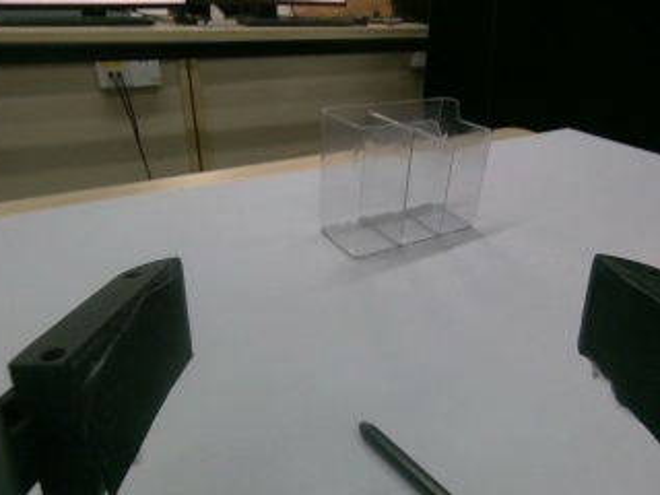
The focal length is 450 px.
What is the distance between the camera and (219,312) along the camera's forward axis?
0.28 m

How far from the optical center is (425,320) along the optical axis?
27.7cm

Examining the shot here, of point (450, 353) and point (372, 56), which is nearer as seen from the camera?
point (450, 353)

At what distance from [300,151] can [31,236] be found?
1450mm

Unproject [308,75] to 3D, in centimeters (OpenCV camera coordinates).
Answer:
(-7.9, -62.9, 163.6)

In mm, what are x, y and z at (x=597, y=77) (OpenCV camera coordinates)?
(716, -456, 1174)

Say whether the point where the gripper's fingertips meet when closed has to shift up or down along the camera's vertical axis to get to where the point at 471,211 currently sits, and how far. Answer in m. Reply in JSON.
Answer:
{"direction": "up", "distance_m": 0.038}

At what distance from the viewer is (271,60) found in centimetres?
153.9

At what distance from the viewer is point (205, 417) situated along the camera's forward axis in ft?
0.69

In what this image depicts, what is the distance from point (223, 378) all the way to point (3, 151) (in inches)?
52.72

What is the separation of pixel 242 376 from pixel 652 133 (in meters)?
1.24

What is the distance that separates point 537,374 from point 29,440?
23.9 centimetres

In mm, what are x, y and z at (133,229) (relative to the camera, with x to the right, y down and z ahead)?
(-163, -14, 373)

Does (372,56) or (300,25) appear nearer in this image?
(300,25)

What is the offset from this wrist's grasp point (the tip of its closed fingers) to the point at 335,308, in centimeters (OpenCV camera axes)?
(-0.9, 3.1, 17.4)

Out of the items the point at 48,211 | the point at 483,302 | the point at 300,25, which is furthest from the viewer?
the point at 300,25

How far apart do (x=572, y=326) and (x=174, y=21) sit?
1261 mm

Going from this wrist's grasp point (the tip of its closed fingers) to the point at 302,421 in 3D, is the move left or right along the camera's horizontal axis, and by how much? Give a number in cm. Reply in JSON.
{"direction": "left", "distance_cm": 2.5}

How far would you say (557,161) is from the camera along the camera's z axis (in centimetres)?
56.0

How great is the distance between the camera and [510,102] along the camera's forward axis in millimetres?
1474

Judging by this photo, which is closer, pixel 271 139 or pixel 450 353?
pixel 450 353

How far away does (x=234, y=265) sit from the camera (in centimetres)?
33.0

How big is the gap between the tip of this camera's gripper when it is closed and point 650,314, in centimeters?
5.7

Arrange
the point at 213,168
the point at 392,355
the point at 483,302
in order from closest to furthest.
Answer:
the point at 392,355 < the point at 483,302 < the point at 213,168

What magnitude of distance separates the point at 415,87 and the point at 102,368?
6.719 ft

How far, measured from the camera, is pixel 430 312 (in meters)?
0.28

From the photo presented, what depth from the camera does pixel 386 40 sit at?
51.41 inches
